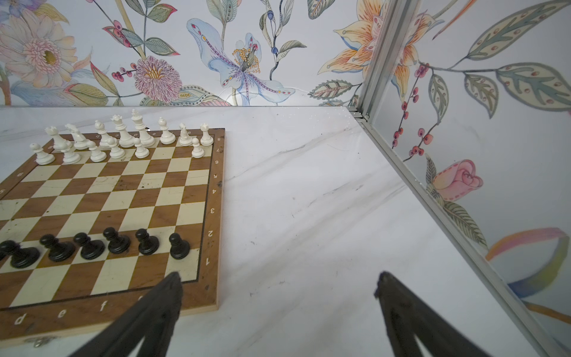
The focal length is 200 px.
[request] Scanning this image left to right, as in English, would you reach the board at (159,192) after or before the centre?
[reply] before
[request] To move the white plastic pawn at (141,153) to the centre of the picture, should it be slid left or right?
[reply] right
